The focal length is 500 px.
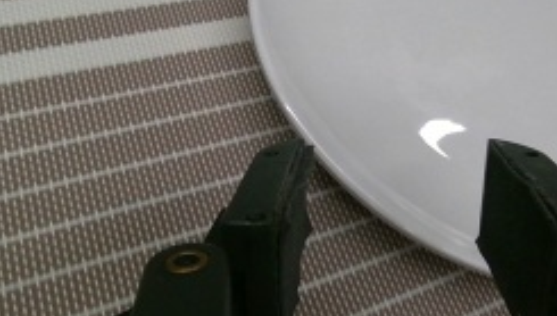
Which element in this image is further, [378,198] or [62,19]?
[62,19]

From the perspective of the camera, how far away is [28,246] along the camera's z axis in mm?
142

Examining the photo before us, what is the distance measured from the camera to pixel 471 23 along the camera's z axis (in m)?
0.194

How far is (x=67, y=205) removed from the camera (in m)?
0.148

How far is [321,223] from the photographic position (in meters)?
0.151

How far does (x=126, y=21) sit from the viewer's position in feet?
0.585

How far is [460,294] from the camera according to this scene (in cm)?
14.4

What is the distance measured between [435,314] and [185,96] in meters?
0.104

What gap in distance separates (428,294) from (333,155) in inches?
2.03

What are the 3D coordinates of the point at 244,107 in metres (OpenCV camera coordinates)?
(-0.011, -0.017, 0.167)

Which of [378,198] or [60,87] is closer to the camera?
[378,198]

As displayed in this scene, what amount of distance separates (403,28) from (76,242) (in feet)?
0.443

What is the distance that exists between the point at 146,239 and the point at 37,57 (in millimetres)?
71

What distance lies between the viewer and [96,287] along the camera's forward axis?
139mm

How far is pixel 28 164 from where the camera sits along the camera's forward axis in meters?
0.152

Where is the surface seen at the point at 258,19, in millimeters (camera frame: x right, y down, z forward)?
(-6, -45, 161)

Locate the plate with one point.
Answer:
(508, 55)

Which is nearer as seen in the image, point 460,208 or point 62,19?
point 460,208
